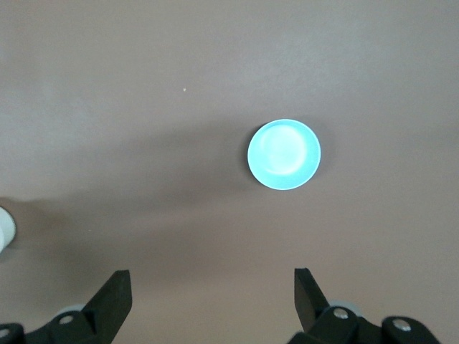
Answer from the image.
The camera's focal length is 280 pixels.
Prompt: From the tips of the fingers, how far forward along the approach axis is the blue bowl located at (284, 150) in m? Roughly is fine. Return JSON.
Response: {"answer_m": 0.33}

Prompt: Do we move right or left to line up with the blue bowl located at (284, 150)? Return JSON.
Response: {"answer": "right"}

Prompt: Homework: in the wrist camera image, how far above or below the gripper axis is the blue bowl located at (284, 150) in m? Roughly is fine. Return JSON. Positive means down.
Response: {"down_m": -0.06}

